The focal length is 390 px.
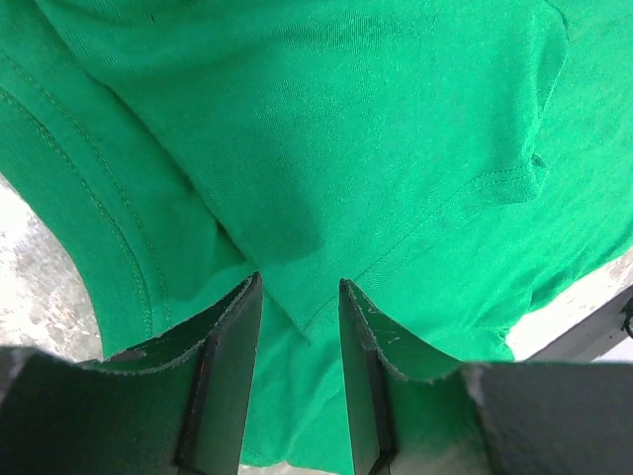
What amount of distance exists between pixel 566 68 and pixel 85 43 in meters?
0.224

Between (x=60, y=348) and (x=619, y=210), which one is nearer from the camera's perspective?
(x=60, y=348)

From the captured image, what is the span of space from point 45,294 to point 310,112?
11.1cm

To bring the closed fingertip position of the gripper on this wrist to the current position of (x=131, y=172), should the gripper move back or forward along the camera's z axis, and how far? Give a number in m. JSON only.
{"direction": "back", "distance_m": 0.028}

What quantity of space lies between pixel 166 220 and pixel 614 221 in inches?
14.36

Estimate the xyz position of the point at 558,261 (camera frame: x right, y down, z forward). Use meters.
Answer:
(0.197, 0.018, 0.311)

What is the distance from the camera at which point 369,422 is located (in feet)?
0.222

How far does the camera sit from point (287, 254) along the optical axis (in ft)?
0.544

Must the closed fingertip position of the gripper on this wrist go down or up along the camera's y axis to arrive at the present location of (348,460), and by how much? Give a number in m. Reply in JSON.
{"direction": "down", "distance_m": 0.151}

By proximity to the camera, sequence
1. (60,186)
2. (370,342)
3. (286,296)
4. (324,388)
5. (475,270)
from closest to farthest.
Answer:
1. (370,342)
2. (60,186)
3. (286,296)
4. (324,388)
5. (475,270)

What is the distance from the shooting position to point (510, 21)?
0.165 m

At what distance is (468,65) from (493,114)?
1.18 inches

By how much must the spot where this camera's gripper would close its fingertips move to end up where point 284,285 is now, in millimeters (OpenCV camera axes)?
(-8, 3, 23)

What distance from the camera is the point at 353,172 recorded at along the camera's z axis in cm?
16.3

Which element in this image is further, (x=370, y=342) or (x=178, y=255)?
(x=178, y=255)

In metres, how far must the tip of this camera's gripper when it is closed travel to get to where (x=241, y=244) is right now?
0.028

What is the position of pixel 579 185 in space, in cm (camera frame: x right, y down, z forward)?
(18.6, -3.8, 27.0)

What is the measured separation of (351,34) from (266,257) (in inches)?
3.54

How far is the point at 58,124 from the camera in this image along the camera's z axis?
0.349 ft

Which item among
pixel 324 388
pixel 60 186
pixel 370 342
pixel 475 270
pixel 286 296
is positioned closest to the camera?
pixel 370 342

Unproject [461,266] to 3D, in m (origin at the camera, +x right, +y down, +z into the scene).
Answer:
(0.092, 0.017, 0.244)

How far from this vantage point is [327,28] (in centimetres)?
12.8

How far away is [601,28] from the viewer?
0.202 metres

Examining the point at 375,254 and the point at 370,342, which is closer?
the point at 370,342

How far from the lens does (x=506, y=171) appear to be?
198mm

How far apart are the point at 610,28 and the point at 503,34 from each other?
0.293 feet

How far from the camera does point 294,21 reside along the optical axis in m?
0.122
